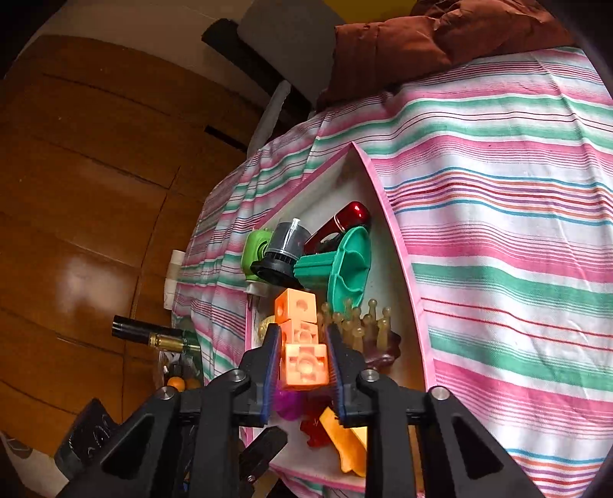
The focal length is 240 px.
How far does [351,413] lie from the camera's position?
6.6cm

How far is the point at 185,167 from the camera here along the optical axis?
0.97 m

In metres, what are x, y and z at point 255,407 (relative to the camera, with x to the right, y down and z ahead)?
(-0.015, 0.047, 0.068)

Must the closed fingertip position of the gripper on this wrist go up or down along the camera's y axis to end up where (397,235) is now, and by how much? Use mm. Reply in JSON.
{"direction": "up", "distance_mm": 59}

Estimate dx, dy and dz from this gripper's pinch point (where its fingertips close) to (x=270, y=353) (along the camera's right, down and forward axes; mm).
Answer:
(-14, 1, -32)

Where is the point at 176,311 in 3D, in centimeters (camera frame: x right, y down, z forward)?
(-43.5, 15.4, 73.1)

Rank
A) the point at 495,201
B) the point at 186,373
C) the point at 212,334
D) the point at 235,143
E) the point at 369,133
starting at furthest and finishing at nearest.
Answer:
the point at 235,143 → the point at 186,373 → the point at 212,334 → the point at 369,133 → the point at 495,201

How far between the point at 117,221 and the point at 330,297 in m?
1.03

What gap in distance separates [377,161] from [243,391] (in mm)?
246

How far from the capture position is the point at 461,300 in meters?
0.12

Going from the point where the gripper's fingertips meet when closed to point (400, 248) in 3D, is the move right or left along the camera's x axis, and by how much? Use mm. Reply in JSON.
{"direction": "right", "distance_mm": 65}

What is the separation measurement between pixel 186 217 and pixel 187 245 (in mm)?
132

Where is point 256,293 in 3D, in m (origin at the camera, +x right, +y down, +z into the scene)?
(-0.051, 0.030, 0.266)

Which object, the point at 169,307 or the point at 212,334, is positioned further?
the point at 169,307

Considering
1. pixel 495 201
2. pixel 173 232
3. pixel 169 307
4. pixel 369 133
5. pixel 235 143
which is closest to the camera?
pixel 495 201

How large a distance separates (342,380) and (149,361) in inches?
42.01

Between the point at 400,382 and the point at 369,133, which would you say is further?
the point at 369,133

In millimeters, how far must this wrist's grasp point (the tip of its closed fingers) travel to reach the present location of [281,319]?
16

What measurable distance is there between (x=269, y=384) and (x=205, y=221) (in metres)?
0.78

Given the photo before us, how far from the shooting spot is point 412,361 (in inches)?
5.43

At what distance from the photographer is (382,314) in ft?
0.55

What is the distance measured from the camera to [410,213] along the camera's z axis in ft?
0.58

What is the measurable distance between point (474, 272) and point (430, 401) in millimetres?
94

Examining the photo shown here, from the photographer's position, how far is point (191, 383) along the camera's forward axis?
45.4 cm

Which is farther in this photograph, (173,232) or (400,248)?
(173,232)

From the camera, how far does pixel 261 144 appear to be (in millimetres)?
688

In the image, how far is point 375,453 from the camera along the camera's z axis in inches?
1.81
